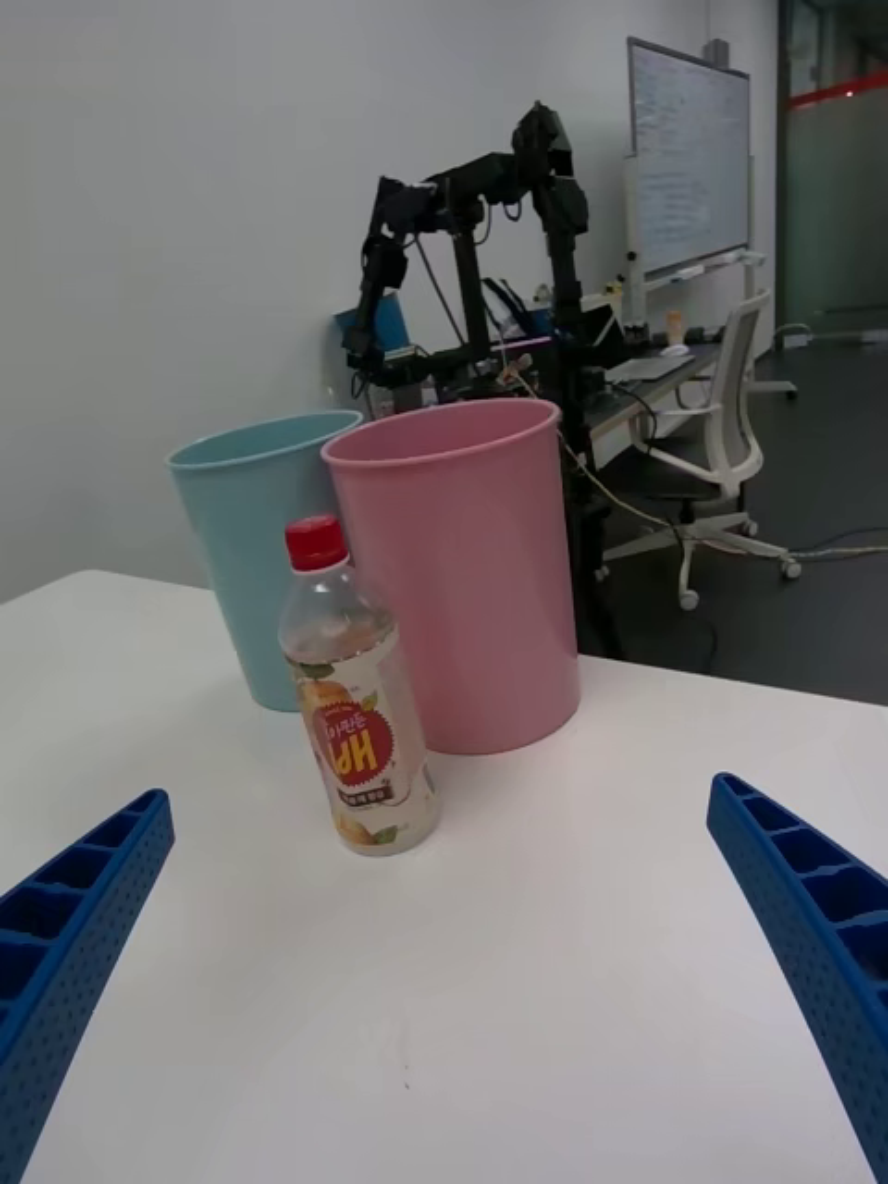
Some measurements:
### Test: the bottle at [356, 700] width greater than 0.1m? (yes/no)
no

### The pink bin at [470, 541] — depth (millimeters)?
around 450mm

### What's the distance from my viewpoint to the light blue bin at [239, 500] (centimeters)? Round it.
around 54cm

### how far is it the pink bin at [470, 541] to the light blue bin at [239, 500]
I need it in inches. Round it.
around 7in

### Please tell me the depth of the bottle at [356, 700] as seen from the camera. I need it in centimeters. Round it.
around 40cm

